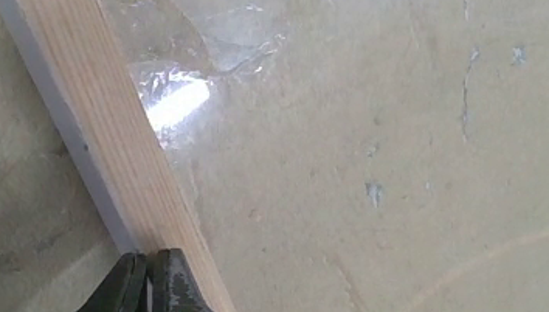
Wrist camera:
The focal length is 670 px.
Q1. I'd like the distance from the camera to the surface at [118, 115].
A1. about 5.5 in

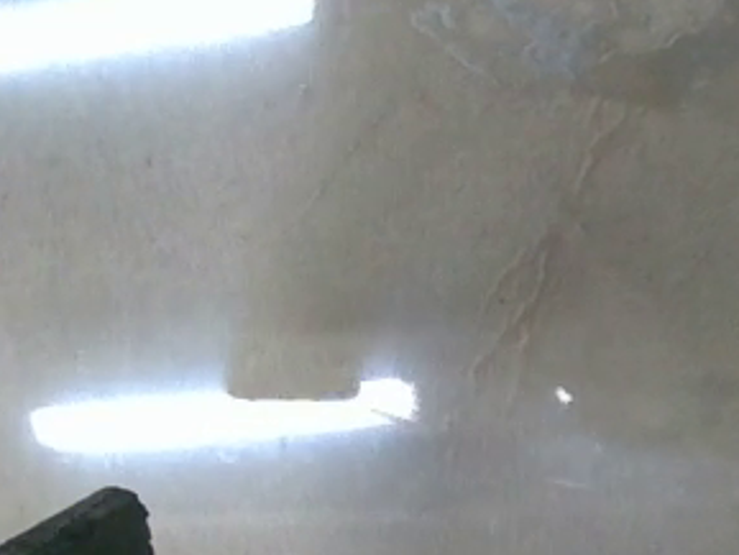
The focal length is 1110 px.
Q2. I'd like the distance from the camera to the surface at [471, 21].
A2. about 6.2 in

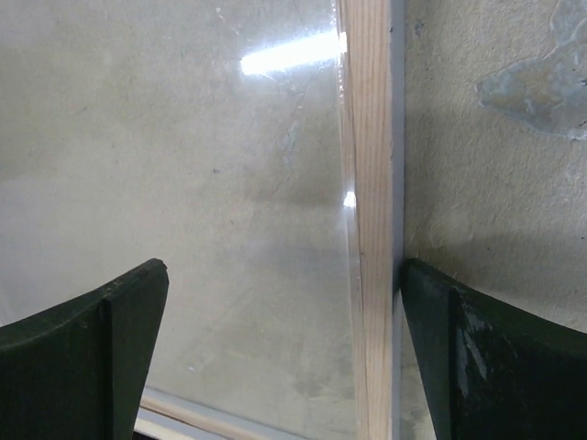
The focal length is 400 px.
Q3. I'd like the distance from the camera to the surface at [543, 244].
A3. about 5.1 in

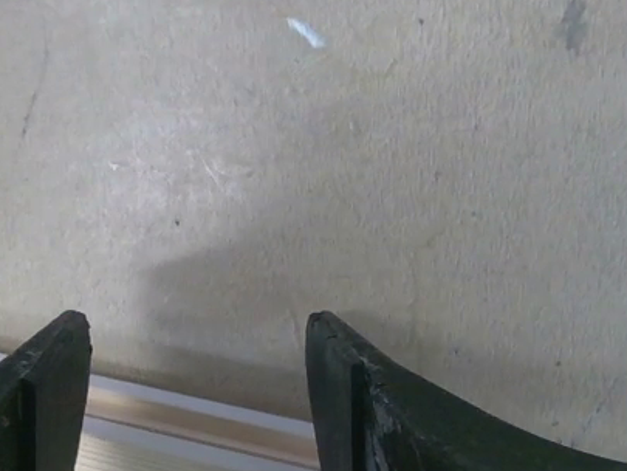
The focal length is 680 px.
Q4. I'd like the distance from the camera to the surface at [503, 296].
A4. about 6.2 in

